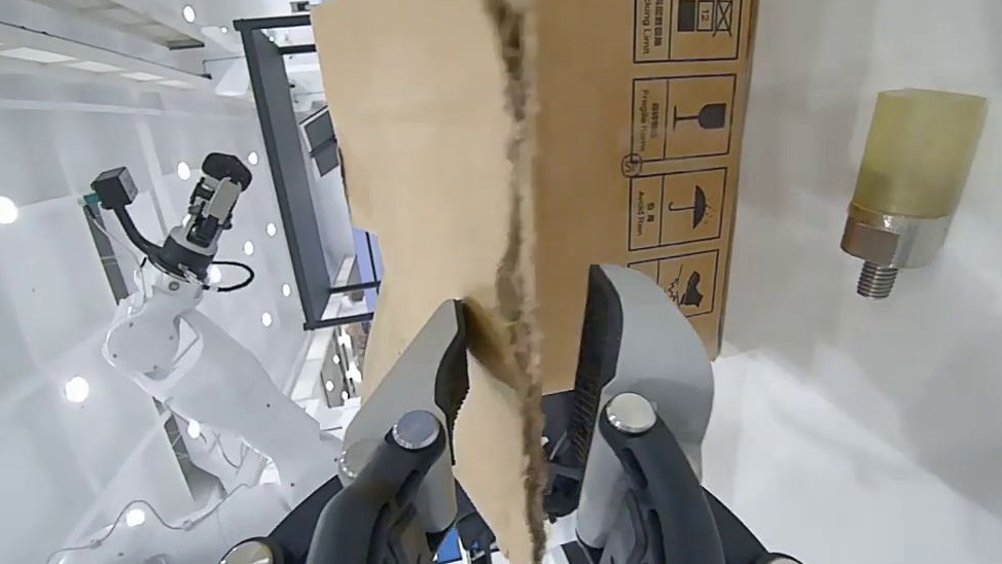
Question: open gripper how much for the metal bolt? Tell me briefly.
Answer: 2.6 cm wide.

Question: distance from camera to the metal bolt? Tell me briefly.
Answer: Looks like 12.4 cm.

